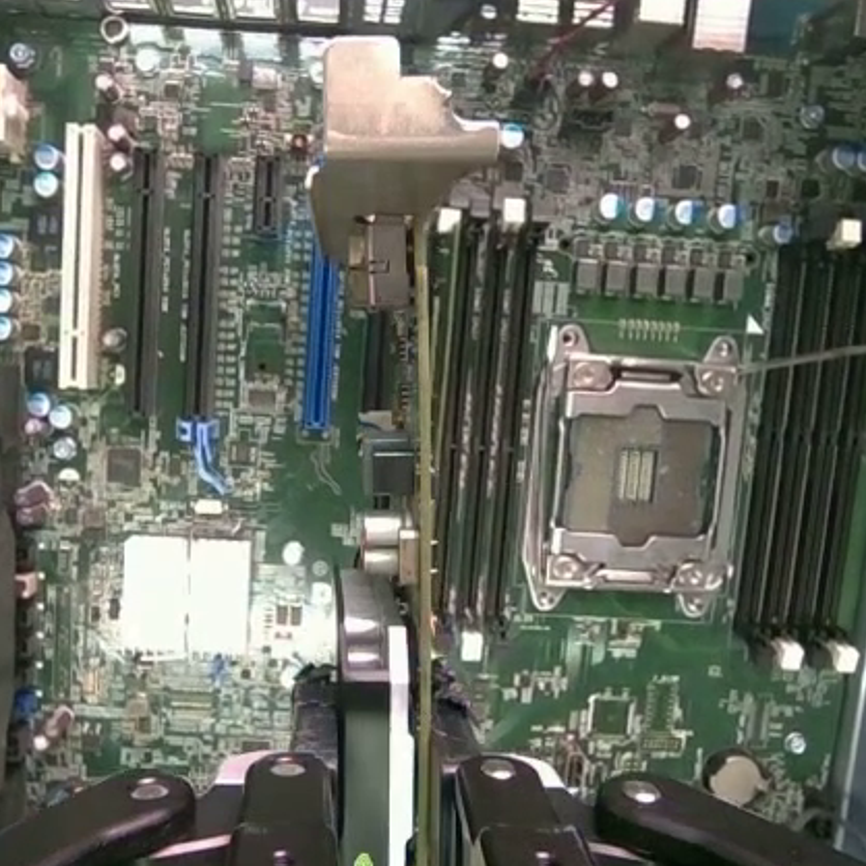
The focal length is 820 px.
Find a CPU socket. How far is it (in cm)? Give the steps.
Pixel: (637, 436)
Opposite edges: (624, 590), (643, 358)
Span in the image = √((643 - 624)² + (590 - 358)²) = 233 px
Actual span ≈ 8.3 cm
Distance = focal length · actual span / span in the image = 820 · 8.3 / 233 = 29.2 cm
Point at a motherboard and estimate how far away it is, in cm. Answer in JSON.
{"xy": [668, 274], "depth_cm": 28.1}
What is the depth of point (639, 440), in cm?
28.9
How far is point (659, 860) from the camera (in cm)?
9.3
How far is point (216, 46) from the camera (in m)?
0.27
